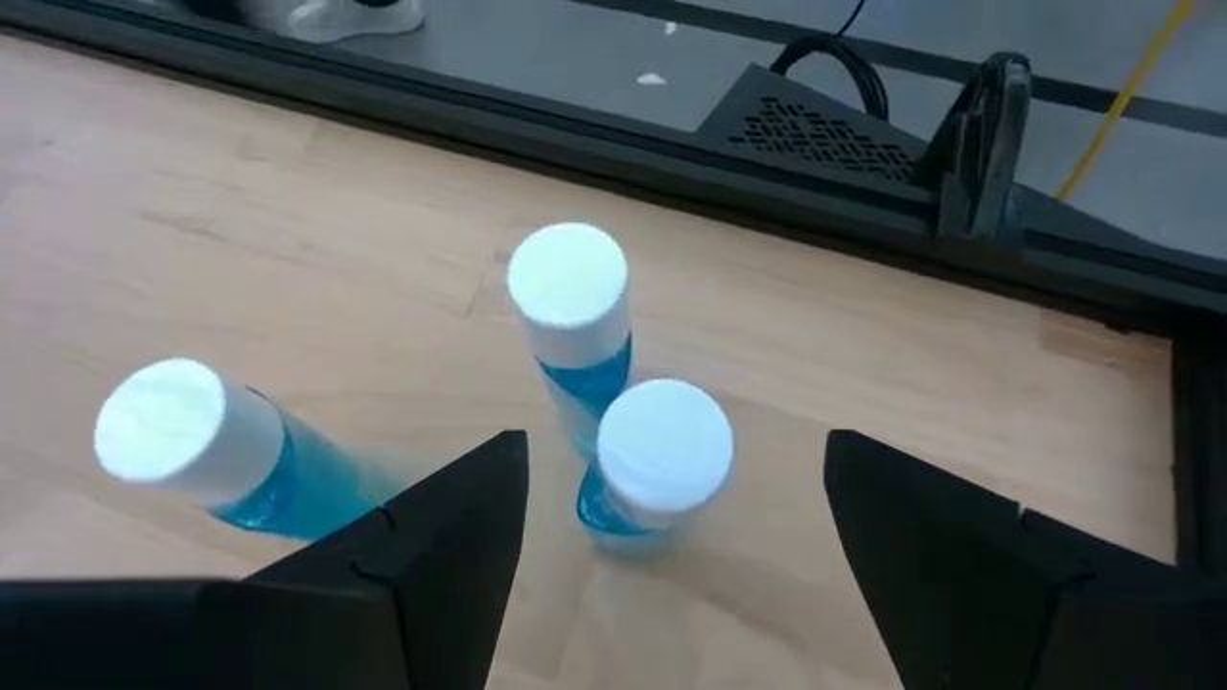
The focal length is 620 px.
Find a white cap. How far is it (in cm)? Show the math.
Position in the image: (188, 434)
Opposite edges: (172, 488), (209, 369)
Span in the image = √((209 - 172)² + (488 - 369)²) = 125 px
Real span ≈ 2.1 cm
Distance = focal length × real span / span in the image = 620 × 2.1 / 125 = 10.4 cm
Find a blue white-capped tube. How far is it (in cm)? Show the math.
Position in the image: (658, 476)
Opposite edges: (597, 451), (722, 490)
Span in the image = √((722 - 597)² + (490 - 451)²) = 131 px
Real span ≈ 2.0 cm
Distance = focal length × real span / span in the image = 620 × 2.0 / 131 = 9.5 cm
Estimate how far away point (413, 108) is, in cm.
23.1
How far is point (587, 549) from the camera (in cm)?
18.1
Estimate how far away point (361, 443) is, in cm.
19.6
